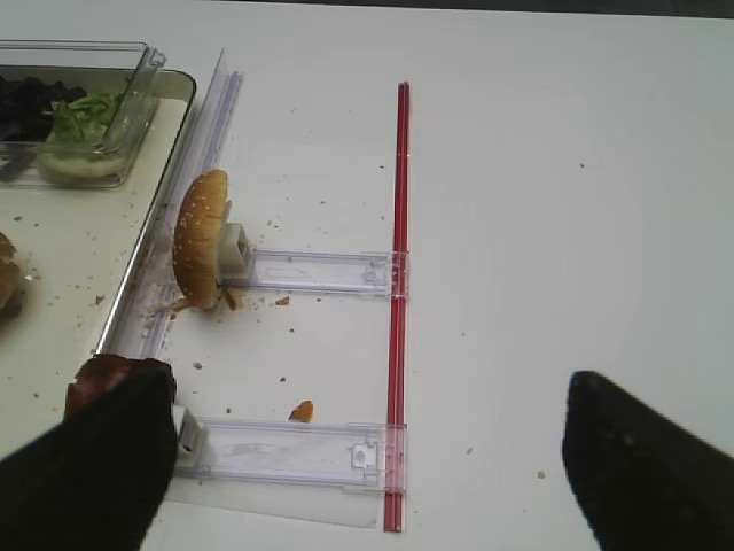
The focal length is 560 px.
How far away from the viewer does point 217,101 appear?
52.8 centimetres

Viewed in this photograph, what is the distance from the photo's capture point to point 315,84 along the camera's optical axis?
21.54 inches

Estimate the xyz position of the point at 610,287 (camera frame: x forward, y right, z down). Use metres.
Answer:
(0.407, 0.174, 0.021)

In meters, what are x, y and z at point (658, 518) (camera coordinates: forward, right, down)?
(0.085, 0.043, 0.039)

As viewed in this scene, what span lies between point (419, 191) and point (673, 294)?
0.203m

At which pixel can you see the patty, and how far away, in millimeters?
[96,377], 294 millimeters

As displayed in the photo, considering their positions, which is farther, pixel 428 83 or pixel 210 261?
pixel 428 83

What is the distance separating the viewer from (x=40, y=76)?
0.505m

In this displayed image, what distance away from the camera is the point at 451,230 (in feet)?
1.438

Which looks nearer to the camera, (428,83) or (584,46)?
(428,83)

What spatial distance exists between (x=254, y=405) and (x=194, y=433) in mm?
42

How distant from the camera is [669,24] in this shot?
2.014 ft

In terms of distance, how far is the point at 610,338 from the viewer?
382mm

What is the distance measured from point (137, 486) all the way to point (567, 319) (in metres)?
0.339

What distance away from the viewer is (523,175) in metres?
0.476

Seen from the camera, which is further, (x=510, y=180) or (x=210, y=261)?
(x=510, y=180)

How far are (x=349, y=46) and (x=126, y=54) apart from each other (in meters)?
0.215

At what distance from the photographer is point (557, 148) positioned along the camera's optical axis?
49.6 centimetres
